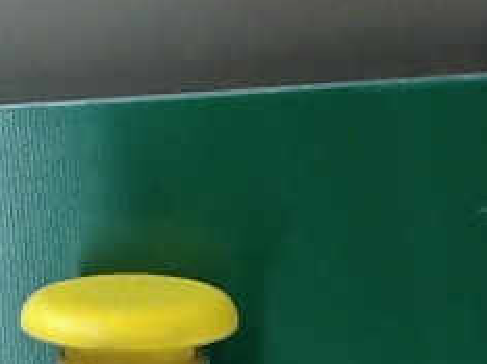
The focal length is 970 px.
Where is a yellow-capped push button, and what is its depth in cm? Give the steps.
Position in the image: (121, 325)
Edge pixels: (23, 326), (236, 326)
Size in the image = 236 - 23 = 213 px
Actual size ≈ 4.1 cm
Depth = focal length × actual size / size in the image = 970 × 4.1 / 213 = 18.7 cm
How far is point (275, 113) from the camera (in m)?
0.191
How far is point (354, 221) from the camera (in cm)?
19.0
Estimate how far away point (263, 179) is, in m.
0.192
